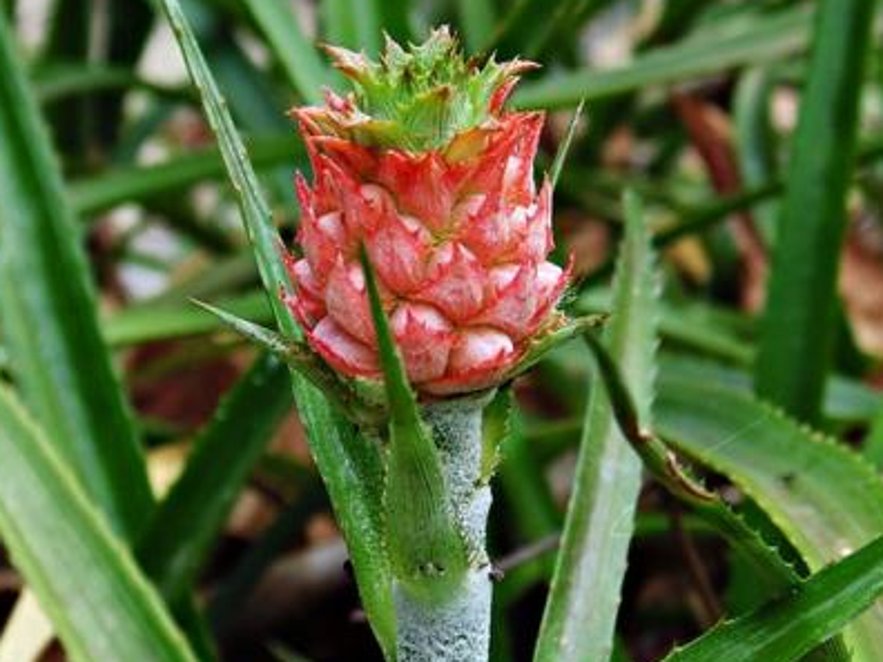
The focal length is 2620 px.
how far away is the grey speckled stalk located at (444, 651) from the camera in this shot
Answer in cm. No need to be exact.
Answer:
That's 64 centimetres.
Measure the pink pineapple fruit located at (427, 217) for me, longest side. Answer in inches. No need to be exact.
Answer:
It's about 3 inches long.
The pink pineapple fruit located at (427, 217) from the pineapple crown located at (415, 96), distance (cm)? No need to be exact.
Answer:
Best guess: 3 centimetres.
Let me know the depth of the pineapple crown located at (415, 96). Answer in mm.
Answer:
Depth: 574 millimetres.
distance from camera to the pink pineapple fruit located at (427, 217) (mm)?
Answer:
The depth is 579 millimetres.
